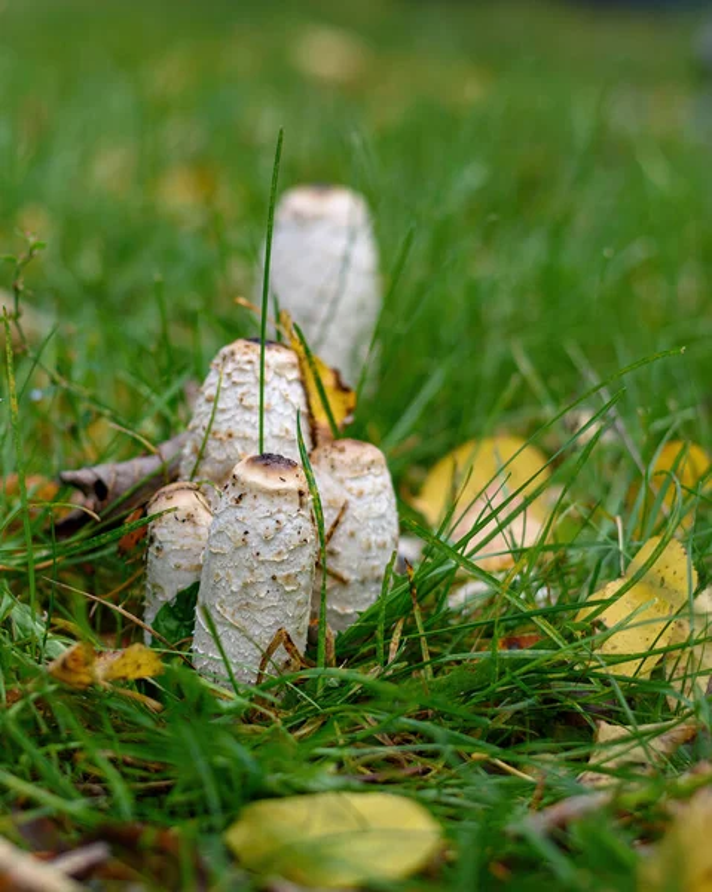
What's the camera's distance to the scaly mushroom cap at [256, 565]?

55.6 cm.

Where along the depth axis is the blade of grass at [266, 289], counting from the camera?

58.0 cm.

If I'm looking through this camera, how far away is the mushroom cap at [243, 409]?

60.5 cm.

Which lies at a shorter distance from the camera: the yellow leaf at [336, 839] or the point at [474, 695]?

The yellow leaf at [336, 839].

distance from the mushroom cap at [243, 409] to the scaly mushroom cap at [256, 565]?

7.5 cm.

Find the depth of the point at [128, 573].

64.1 cm.

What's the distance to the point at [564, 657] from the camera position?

56.5 cm.

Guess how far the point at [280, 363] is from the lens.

61.4 cm.

